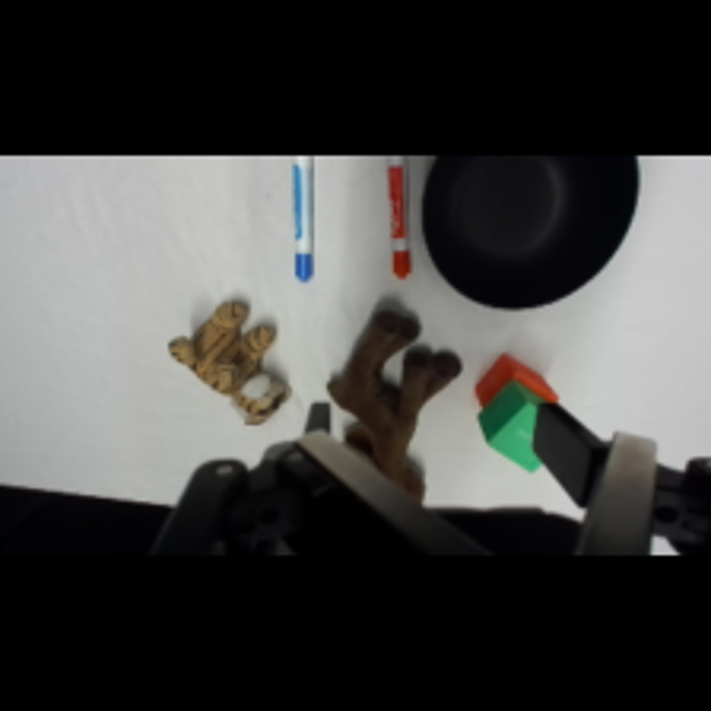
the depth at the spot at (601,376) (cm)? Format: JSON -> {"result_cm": 43.5}
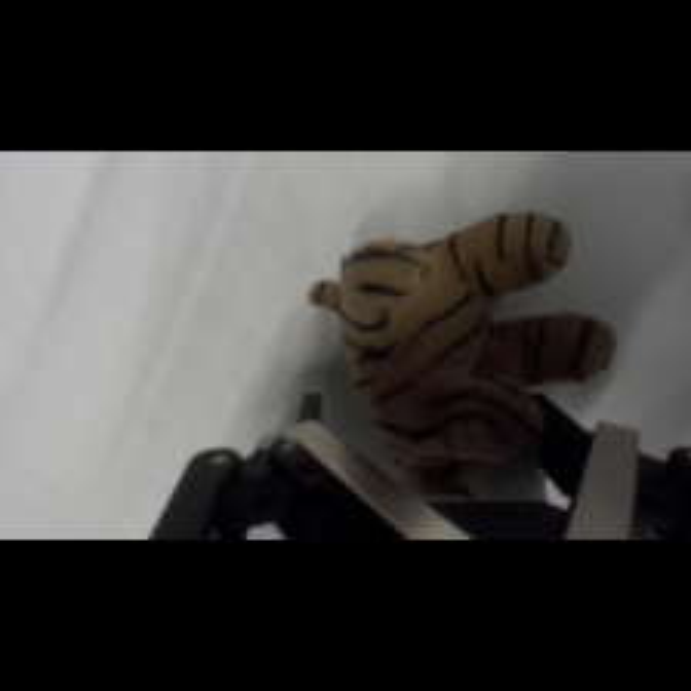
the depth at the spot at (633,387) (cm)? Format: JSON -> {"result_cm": 17.3}
